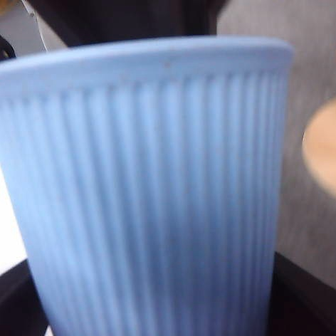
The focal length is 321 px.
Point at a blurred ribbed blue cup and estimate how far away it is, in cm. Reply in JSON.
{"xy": [140, 199], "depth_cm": 6.3}
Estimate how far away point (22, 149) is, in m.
0.065
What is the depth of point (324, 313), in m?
0.074
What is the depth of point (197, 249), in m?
0.069
